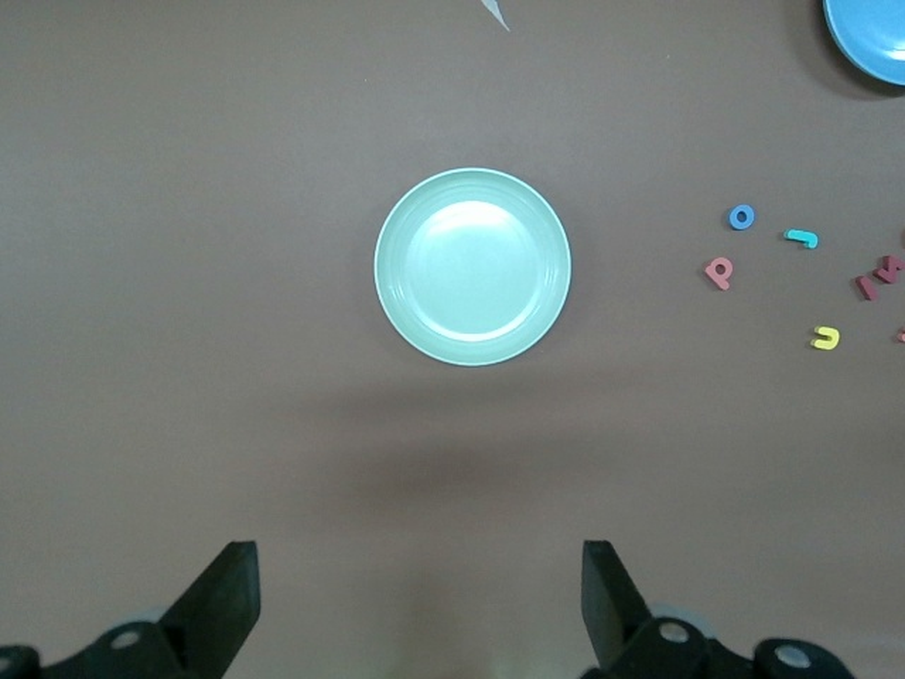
[request] In gripper terms, how much left/right and up/down until the tool tip points at the green plate @ (473, 262)? (Unit: cm)
[reply] right 2.6 cm / up 11.2 cm
